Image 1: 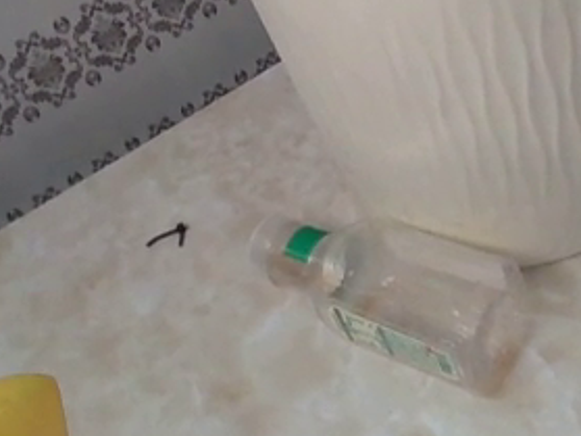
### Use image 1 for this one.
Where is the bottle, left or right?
right

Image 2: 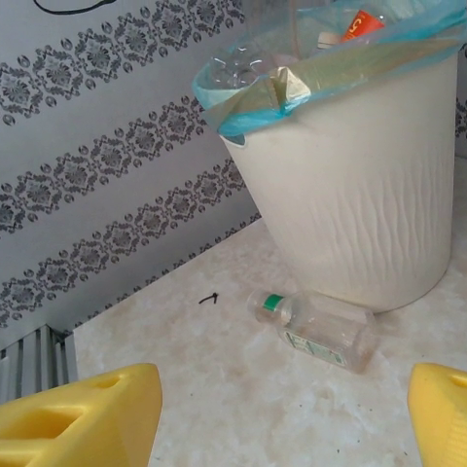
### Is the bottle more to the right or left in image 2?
right

